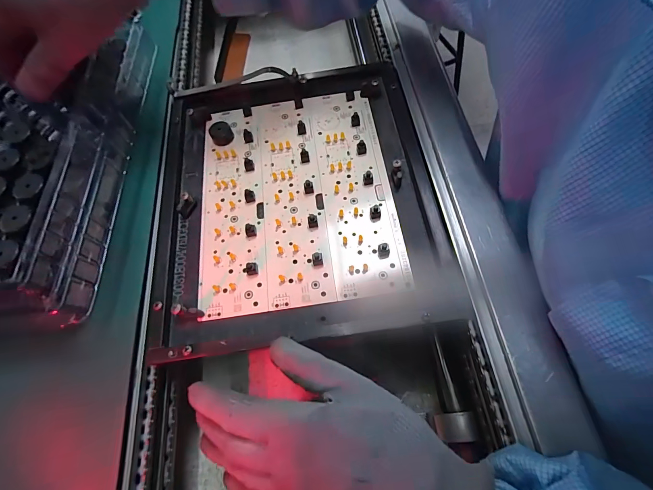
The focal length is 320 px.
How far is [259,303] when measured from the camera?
0.250m

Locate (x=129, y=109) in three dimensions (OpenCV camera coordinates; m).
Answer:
(-0.183, -0.126, 0.295)

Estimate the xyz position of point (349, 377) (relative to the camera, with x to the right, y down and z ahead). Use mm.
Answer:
(14, 82, 197)

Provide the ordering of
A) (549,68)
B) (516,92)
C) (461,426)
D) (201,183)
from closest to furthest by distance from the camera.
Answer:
1. (549,68)
2. (516,92)
3. (461,426)
4. (201,183)

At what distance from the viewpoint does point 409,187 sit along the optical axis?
28.6cm

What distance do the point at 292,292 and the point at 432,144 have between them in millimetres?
183

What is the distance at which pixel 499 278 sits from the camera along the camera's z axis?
23.8cm

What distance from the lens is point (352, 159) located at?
30.0 cm

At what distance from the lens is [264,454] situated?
18.2 centimetres

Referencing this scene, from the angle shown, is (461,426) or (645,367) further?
(461,426)

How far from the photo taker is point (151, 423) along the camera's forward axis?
0.226 m

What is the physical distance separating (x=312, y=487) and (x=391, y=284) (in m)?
0.139

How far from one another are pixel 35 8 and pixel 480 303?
0.363 meters

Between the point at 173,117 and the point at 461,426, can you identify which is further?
the point at 173,117

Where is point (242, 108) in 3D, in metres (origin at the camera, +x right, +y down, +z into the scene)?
(-0.087, -0.142, 0.333)

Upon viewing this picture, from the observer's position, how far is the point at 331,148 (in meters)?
0.306

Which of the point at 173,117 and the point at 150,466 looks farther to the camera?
the point at 173,117

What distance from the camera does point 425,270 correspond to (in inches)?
9.85

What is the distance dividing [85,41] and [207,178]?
128mm

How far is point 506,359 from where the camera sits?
0.213 m

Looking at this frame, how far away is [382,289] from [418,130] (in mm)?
157

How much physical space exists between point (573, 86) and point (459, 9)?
0.099m

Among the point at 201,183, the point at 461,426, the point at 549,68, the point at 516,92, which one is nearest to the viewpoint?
the point at 549,68
